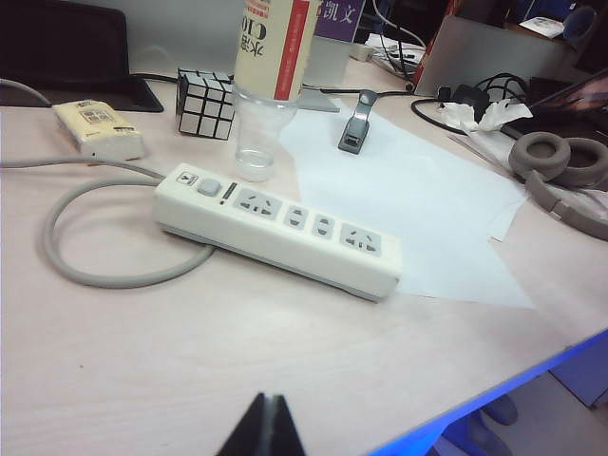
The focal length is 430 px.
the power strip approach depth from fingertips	21.9 cm
